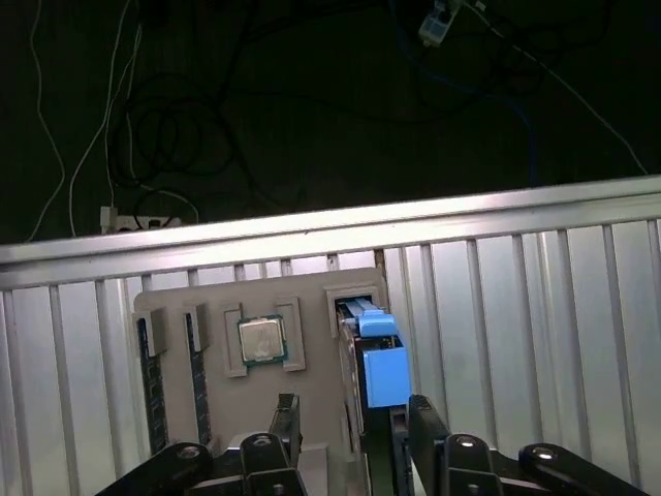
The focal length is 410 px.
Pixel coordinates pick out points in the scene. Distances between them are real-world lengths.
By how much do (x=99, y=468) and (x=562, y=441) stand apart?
1.300ft

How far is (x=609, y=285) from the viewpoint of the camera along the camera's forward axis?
349 mm

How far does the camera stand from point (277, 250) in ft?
1.14

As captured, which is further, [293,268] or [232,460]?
[293,268]

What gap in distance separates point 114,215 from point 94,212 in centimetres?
6.9

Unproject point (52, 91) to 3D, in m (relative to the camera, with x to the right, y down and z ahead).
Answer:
(-0.822, -0.478, 1.192)

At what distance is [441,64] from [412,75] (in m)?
0.09

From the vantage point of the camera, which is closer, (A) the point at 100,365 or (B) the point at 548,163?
(A) the point at 100,365

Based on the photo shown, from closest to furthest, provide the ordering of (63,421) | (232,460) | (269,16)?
(232,460), (63,421), (269,16)

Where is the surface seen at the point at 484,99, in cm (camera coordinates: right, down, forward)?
(45.0, -44.8, 118.3)

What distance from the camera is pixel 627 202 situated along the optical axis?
34.9 centimetres

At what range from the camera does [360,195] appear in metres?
1.18

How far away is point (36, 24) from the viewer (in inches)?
46.93

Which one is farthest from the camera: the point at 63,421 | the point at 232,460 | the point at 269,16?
the point at 269,16

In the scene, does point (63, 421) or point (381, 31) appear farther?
point (381, 31)

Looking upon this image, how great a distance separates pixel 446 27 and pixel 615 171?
649 mm

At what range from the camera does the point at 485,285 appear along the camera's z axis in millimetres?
348

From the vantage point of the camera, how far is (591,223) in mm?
349

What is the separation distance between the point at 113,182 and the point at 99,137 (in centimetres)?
13.8

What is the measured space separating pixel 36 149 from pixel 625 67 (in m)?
1.75

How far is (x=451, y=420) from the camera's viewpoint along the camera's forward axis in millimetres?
346

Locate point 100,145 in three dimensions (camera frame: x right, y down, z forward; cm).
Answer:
(-67.6, -31.8, 119.0)

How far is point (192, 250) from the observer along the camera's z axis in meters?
0.35
